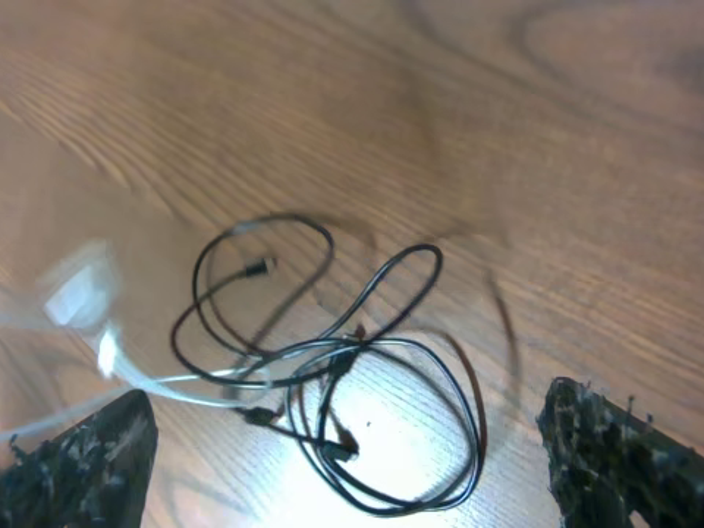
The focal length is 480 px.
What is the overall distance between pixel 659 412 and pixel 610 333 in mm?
51

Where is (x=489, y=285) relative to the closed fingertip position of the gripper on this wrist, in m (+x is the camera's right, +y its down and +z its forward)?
(0.097, -0.020, 0.233)

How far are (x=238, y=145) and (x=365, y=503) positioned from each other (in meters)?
0.31

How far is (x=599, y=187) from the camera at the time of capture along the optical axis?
0.30 metres

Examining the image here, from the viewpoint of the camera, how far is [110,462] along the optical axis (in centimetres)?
9.0

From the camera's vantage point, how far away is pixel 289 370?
387 millimetres

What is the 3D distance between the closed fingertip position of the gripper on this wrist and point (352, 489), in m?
0.29

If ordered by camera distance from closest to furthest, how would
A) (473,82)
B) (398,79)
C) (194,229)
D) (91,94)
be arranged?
(473,82), (398,79), (194,229), (91,94)

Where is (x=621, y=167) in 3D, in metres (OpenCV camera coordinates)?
(0.168, -0.060, 0.300)

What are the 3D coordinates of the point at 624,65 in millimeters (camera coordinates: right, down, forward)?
(172, -126, 304)

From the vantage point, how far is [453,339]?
335mm

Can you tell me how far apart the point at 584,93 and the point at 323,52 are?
0.672 ft

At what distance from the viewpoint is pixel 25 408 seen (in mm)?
524

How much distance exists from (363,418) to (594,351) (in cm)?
16.6

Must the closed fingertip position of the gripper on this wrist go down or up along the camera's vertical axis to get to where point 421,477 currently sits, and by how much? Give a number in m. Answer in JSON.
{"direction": "down", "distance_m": 0.116}

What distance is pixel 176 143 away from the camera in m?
0.46

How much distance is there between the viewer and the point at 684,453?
7.3 centimetres

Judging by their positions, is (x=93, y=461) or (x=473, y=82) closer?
(x=93, y=461)

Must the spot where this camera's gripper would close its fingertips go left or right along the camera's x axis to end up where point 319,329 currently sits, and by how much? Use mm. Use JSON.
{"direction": "left", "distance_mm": 23}

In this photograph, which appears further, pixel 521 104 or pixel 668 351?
pixel 521 104

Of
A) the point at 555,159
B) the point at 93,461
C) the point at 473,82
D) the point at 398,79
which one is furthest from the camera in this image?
the point at 398,79

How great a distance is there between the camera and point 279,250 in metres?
0.40

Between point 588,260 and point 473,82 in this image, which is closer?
point 588,260

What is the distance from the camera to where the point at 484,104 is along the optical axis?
1.108ft

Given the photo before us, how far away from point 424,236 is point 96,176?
37.1cm

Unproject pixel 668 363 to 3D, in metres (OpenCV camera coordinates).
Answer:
(0.185, 0.058, 0.283)

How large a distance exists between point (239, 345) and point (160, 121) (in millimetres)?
241
